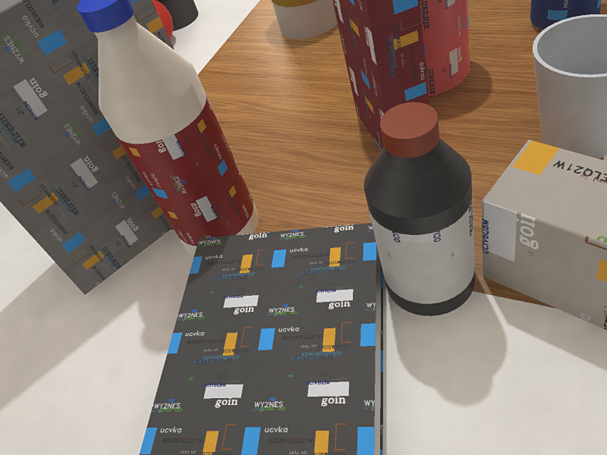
Point (83, 68) has a depth from the camera of 0.387 m.
Of the bottle near (422, 213) and point (528, 289), the more distant from the viewpoint is point (528, 289).
Seen from the camera, point (141, 417) lies at a depth of 0.384 m.
